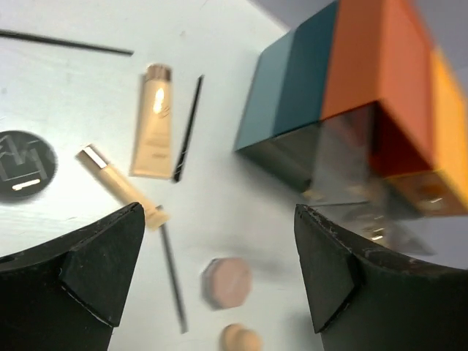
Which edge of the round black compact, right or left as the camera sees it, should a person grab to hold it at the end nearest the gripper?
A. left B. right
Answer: B. right
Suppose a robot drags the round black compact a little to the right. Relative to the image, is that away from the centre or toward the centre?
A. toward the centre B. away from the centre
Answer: A. toward the centre
